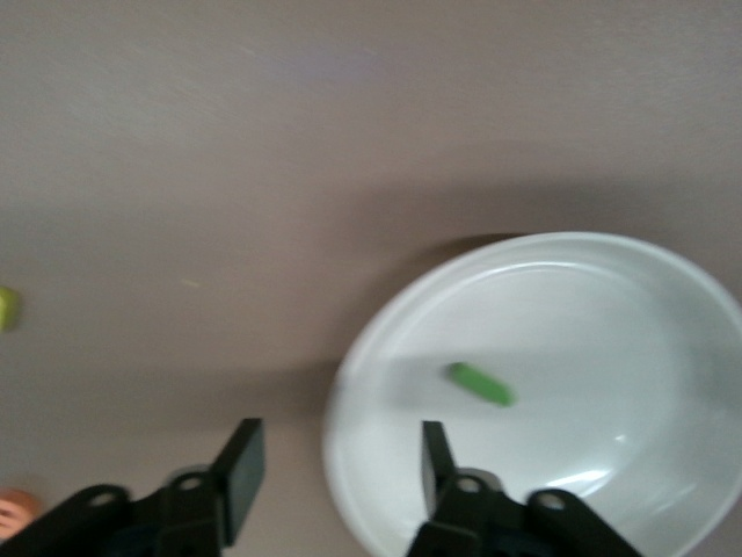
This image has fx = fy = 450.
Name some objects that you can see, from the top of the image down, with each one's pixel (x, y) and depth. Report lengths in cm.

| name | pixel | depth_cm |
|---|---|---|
| yellow-green object | [9, 298] | 20.8 |
| white bowl | [622, 356] | 21.7 |
| green object | [466, 375] | 21.7 |

